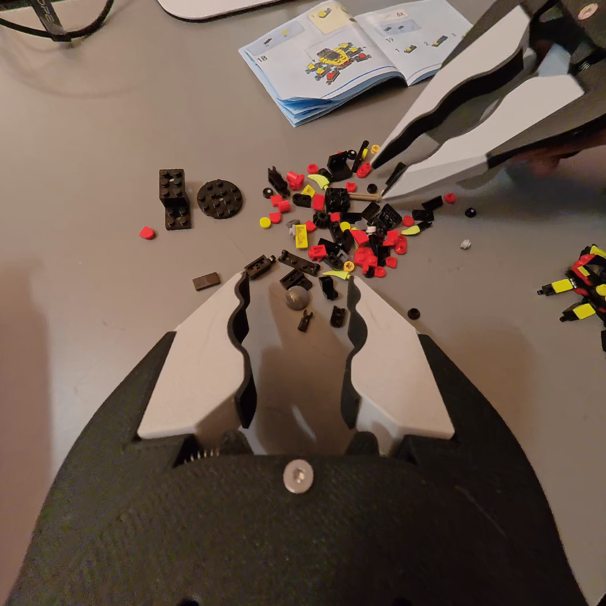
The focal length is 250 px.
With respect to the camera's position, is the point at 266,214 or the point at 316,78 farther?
the point at 316,78

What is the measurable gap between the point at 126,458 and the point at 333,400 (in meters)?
0.118

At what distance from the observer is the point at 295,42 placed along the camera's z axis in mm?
229

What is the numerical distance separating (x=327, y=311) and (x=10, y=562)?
0.198 metres

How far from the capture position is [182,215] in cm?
17.8

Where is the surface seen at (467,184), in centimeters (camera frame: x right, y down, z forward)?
(11.9, -8.6, 18.4)

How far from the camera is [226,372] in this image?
7.7 centimetres

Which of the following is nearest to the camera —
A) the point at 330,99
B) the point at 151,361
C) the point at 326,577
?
the point at 326,577

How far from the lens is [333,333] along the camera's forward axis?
0.168 metres

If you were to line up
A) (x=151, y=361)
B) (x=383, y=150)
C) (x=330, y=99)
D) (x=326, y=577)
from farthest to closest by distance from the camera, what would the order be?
(x=330, y=99) > (x=383, y=150) > (x=151, y=361) > (x=326, y=577)

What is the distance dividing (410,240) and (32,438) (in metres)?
0.262

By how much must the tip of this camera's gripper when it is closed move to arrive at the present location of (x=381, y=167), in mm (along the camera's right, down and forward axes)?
(66, -101, 63)

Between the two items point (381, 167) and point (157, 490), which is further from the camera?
point (381, 167)

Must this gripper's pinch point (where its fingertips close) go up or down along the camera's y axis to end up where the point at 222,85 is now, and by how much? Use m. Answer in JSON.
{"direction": "up", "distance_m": 0.176}

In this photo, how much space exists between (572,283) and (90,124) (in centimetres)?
38.5

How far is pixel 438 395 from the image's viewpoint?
2.78 inches

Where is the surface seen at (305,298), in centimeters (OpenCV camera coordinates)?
(0.2, -0.3, 16.8)

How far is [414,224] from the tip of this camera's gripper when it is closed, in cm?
11.0

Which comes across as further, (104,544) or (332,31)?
(332,31)

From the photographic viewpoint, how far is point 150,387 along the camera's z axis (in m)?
0.072

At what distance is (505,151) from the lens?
137 millimetres

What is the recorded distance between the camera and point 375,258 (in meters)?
0.179

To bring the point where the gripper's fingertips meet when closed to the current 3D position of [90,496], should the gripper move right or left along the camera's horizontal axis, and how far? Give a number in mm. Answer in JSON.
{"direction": "left", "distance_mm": 42}

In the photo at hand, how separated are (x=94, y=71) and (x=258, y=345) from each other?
0.268 metres

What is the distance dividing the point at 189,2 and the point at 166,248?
26.1 cm

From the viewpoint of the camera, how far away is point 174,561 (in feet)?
0.132

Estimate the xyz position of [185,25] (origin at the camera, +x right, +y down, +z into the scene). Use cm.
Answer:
(-11.1, -26.1, 24.0)
